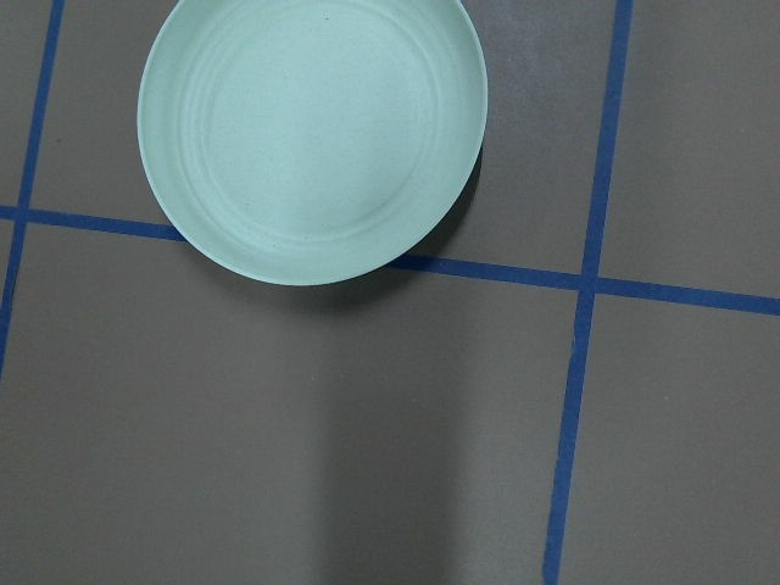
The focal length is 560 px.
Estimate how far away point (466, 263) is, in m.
0.364
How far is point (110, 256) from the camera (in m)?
0.404
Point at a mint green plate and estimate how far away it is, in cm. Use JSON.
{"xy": [312, 128], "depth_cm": 37.9}
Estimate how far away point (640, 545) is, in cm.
34.1
